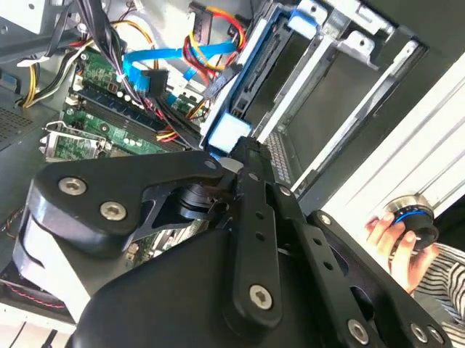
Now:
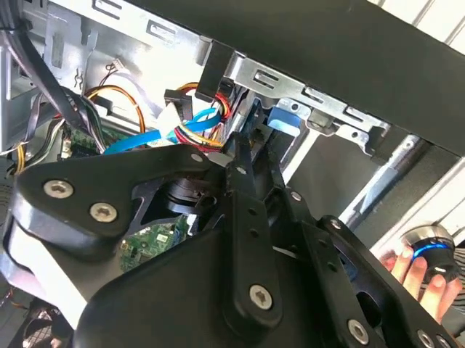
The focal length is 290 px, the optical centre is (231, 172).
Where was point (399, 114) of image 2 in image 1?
[404, 14]
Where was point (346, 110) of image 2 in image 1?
[359, 10]
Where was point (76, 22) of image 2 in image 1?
out of view
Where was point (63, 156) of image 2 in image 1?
[75, 88]
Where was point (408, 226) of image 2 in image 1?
[394, 195]
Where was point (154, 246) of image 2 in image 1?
hidden
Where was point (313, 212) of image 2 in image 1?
[312, 150]
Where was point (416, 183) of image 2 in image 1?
[412, 88]
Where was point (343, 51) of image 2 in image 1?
out of view
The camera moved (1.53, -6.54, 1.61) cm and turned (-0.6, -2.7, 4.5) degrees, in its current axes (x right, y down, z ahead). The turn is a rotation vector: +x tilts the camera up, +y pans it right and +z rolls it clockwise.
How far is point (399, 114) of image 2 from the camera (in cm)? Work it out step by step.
Same point in image 1: (404, 14)
Lens distortion: small
Corrected for the turn = (404, 14) rotated by (0.6, 2.7, -4.5) degrees = (411, -9)
Disparity in y = -9 − 114 = -123 px
Pixels from centre = -9 − 172 = -181 px
Depth = (focal length × move down − pixels from centre × move ahead) ÷ disparity = (290 × (-6.54) − (-181) × 1.61) ÷ (-123) = (-1896.6 − (-291.41)) ÷ (-123) = -1605.19 ÷ (-123) = 13.1 cm
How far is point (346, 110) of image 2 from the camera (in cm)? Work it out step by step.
Same point in image 1: (359, 10)
Lens distortion: small
Corrected for the turn = (359, 10) rotated by (0.6, 2.7, -4.5) degrees = (363, -8)
Disparity in y = -8 − 110 = -118 px
Pixels from centre = -8 − 172 = -180 px
Depth = (focal length × move down − pixels from centre × move ahead) ÷ disparity = (290 × (-6.54) − (-180) × 1.61) ÷ (-118) = (-1896.6 − (-289.8)) ÷ (-118) = -1606.8 ÷ (-118) = 13.6 cm
